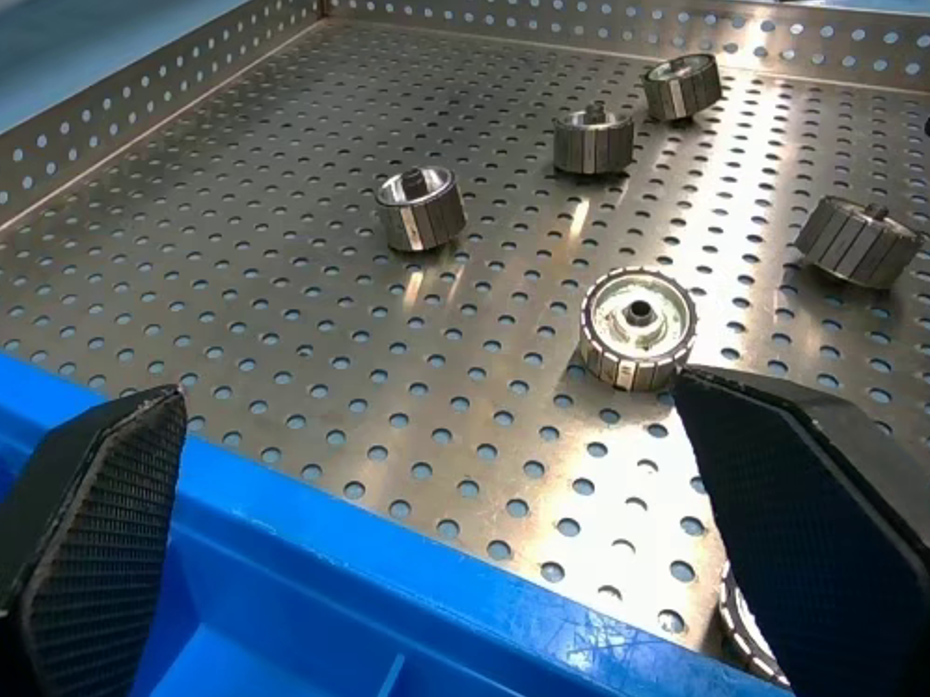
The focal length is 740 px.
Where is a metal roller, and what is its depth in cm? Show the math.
Position in the image: (856, 243)
Edge pixels: (835, 277), (881, 207)
Apparent size = sqrt((881 - 835)**2 + (277 - 207)**2) = 84 px
Real size ~ 3.4 cm
Distance = focal length * real size / apparent size = 740 * 3.4 / 84 = 30.0 cm
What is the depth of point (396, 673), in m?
0.134
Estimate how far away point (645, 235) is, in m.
0.339
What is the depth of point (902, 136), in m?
0.393
